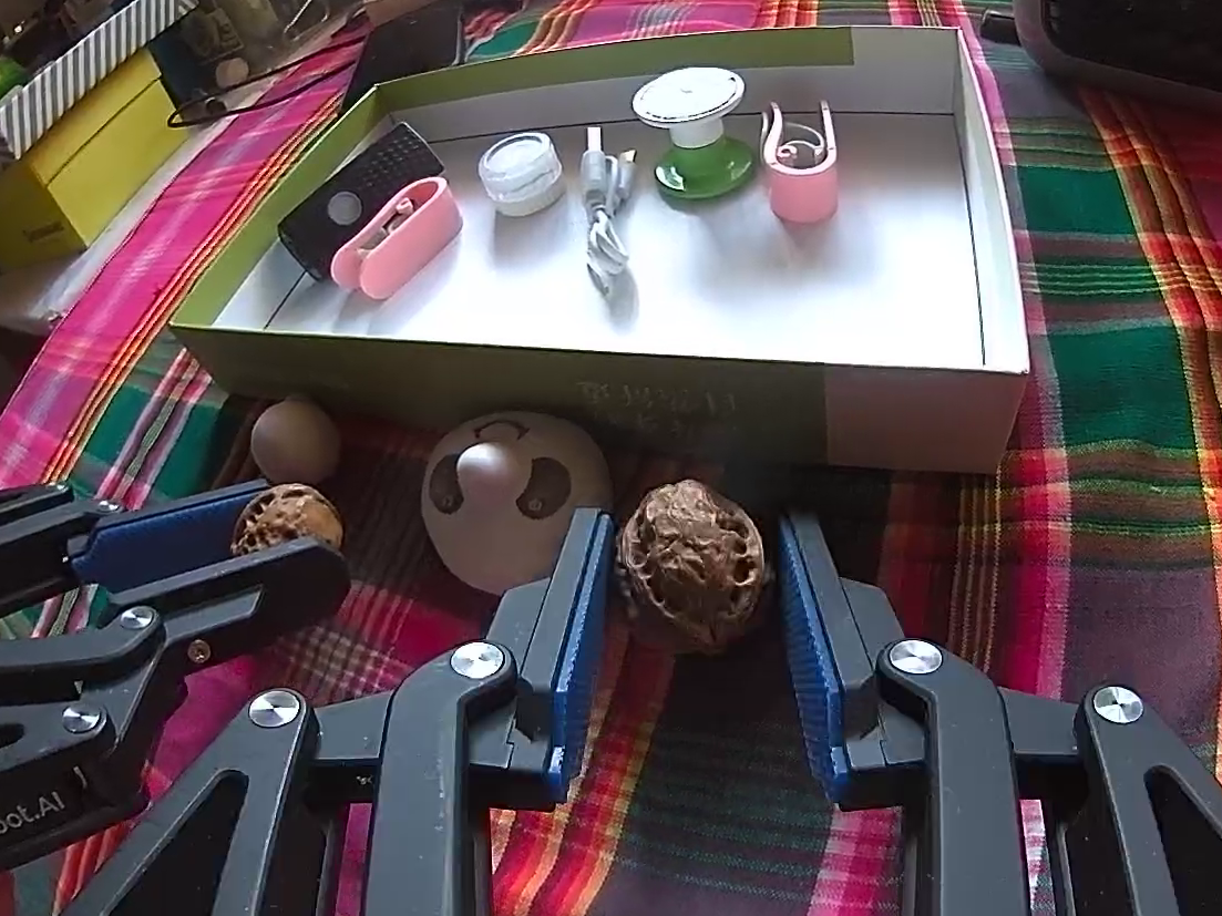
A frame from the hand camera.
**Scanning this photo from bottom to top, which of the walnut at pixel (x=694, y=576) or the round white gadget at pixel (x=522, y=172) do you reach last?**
The round white gadget

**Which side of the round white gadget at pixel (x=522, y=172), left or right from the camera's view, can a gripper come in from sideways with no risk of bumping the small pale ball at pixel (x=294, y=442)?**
Right

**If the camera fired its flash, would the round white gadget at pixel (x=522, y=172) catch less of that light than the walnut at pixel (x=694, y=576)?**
Yes

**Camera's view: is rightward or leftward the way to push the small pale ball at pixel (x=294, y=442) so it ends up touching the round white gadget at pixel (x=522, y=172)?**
Rightward

